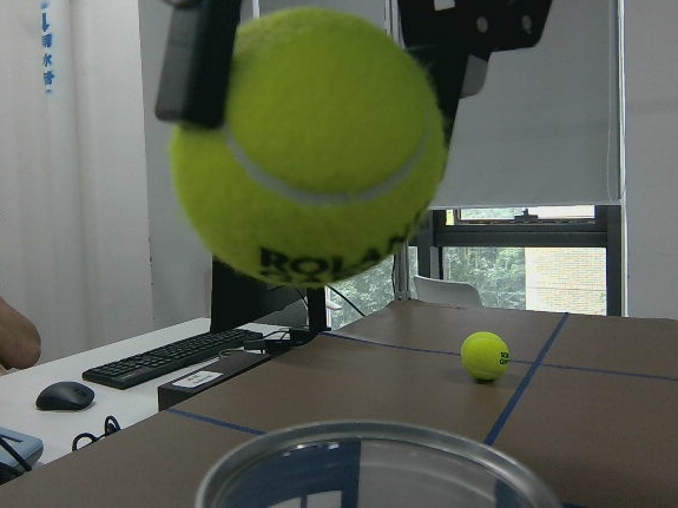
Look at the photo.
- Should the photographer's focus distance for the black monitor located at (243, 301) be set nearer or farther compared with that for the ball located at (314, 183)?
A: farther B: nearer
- A
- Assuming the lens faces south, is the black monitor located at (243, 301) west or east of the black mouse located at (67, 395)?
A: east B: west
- B
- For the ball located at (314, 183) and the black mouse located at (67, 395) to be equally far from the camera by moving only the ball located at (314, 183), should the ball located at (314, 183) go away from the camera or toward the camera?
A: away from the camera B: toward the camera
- A
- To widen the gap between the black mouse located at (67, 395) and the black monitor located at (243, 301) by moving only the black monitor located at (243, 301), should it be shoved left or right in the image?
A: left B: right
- B
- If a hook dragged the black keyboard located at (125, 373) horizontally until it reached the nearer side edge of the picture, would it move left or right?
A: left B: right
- A
